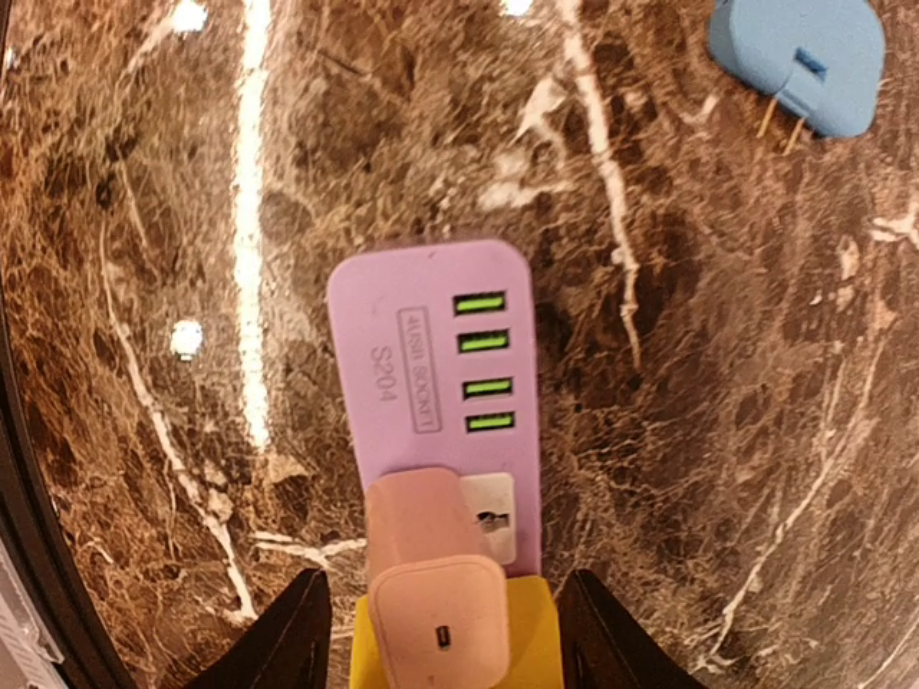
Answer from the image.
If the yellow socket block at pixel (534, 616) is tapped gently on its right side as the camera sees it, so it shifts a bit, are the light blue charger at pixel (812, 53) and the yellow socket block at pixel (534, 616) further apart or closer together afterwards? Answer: Further apart.
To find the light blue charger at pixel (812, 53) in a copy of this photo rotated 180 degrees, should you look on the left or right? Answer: Left.
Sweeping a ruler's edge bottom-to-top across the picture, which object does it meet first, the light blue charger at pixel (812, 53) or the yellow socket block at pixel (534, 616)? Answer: The yellow socket block.
